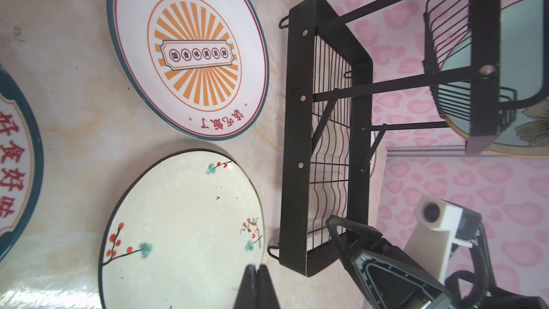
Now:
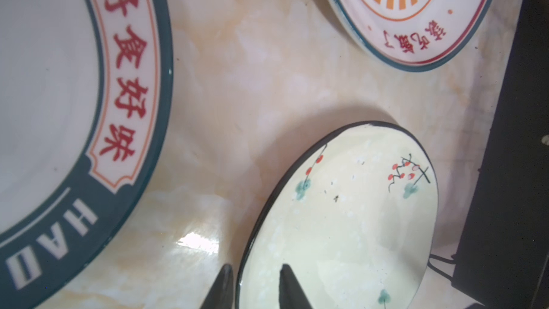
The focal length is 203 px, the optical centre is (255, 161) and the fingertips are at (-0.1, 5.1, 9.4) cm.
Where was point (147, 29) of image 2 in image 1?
[24, 141]
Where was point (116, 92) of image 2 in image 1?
[0, 176]
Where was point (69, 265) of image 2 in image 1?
out of view
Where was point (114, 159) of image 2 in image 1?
out of view
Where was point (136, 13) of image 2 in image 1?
[17, 134]
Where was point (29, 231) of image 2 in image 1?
out of view
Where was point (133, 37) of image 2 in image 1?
[14, 146]
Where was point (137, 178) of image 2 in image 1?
[16, 227]
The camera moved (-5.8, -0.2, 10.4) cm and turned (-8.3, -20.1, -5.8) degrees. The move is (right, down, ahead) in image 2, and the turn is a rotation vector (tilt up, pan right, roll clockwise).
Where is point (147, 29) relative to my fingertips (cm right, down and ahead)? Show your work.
Same point in image 1: (24, 141)
Lens distortion: small
With the camera's turn undone = (24, 141) rotated by (8.3, 20.1, 5.8) degrees = (144, 104)
Parallax in y = 104 − 29 = 75 px
Pixels from centre = 104 − 161 = -57 px
Depth = (focal length × move down − pixels from centre × move ahead) ÷ parallax = (203 × (-0.2) − (-57) × 10.4) ÷ 75 = (-40.6 − (-592.8)) ÷ 75 = 552.2 ÷ 75 = 7.4 cm
Right of the camera ≈ -3.9 cm
Down from the camera ≈ -4.5 cm
Offset = (right, down, depth) − fingertips = (-3.9, -4.5, 7.4) − (-0.1, 5.1, 9.4) = (-3.8, -9.6, -2.0) cm
Is that point where the fingertips would close? no
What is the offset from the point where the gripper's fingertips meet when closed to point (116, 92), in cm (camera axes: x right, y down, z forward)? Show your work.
Same point in image 1: (0, 176)
Lens distortion: small, but non-square pixels can throw off triangulation
Depth by eye ≈ 8.2 cm
Right of the camera ≈ -5.6 cm
Down from the camera ≈ -2.6 cm
Offset = (right, down, depth) − fingertips = (-5.6, -2.6, 8.2) − (-0.1, 5.1, 9.4) = (-5.5, -7.7, -1.2) cm
Is that point where the fingertips would close? no
